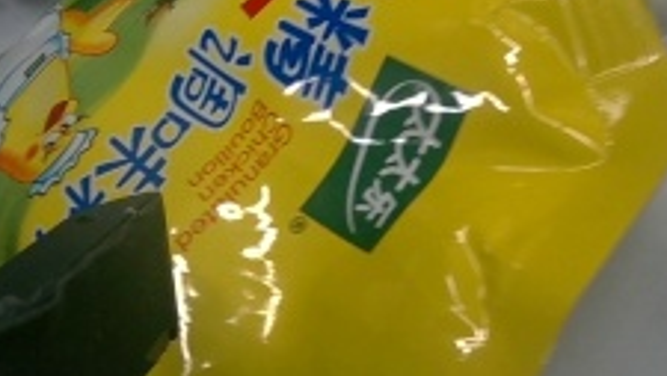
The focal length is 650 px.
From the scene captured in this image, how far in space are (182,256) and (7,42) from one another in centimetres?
13.3

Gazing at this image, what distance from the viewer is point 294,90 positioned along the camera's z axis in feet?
0.428

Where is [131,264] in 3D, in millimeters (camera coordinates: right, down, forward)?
(-24, 9, 81)

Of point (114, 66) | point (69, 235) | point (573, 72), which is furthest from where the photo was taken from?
point (114, 66)

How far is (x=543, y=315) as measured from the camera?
0.111m

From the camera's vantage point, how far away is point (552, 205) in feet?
0.374

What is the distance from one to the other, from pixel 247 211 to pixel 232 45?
0.121 feet

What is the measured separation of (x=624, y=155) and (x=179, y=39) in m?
0.097

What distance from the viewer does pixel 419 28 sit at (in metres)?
0.124

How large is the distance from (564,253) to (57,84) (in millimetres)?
121

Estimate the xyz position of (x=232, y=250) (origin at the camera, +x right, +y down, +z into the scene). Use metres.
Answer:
(-0.019, 0.012, 0.127)

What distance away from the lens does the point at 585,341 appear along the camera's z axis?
117 millimetres

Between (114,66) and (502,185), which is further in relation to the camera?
(114,66)

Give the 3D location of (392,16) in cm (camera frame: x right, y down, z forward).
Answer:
(1.2, -3.4, 12.7)

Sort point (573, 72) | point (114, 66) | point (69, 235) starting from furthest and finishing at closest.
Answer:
point (114, 66) → point (573, 72) → point (69, 235)

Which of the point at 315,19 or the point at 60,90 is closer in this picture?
the point at 315,19

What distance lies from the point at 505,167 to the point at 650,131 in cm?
2.8

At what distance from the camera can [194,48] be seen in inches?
5.64

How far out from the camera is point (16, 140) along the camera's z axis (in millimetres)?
159

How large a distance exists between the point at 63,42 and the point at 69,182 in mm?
46

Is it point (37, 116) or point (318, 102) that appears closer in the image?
point (318, 102)

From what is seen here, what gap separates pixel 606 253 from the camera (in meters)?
0.112

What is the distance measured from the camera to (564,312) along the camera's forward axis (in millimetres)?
111
